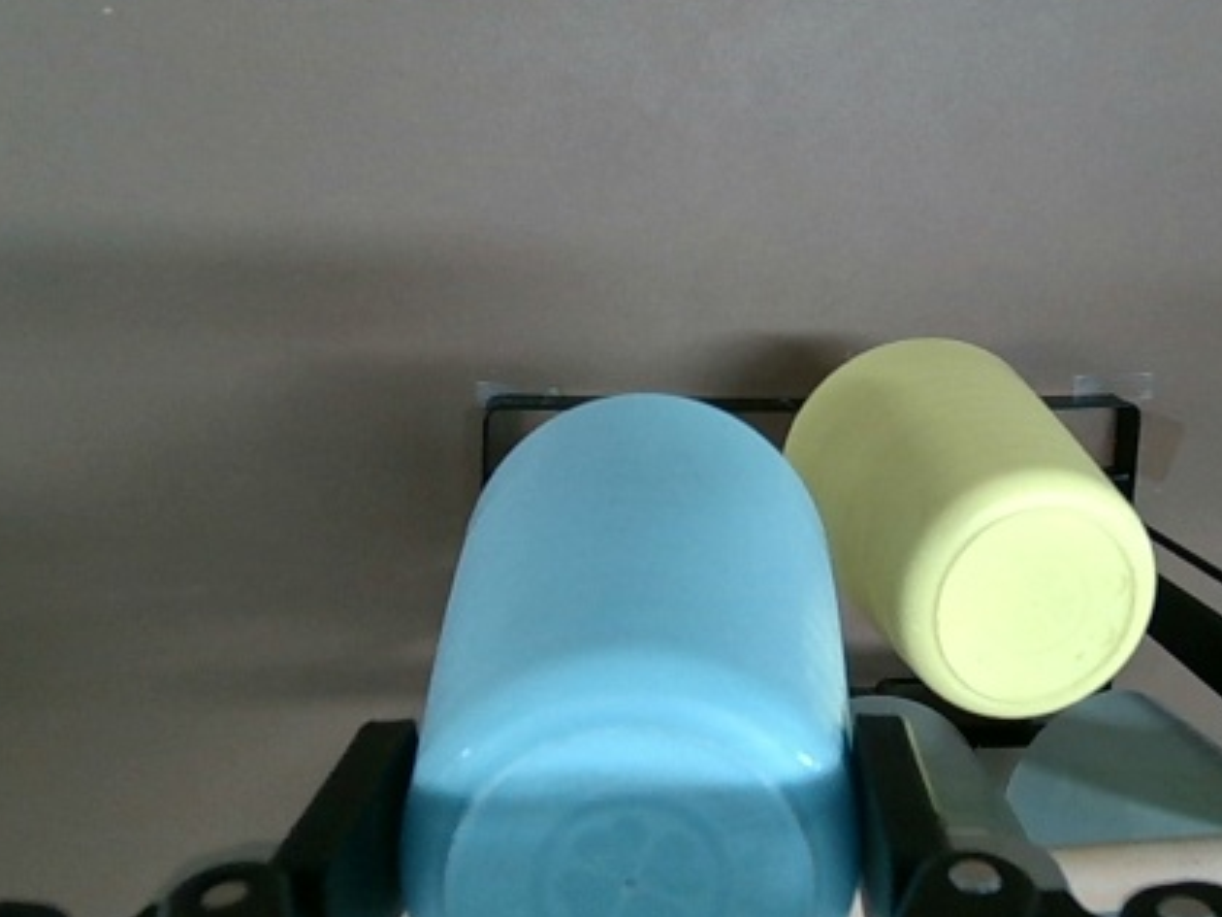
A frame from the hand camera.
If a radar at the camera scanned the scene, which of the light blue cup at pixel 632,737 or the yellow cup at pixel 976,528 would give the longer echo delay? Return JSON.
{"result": "the yellow cup"}
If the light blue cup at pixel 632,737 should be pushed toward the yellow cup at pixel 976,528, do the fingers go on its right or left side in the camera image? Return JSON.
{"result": "left"}
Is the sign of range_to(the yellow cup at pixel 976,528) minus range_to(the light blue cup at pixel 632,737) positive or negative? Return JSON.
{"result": "positive"}
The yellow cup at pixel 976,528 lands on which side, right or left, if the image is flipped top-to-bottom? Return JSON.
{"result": "right"}
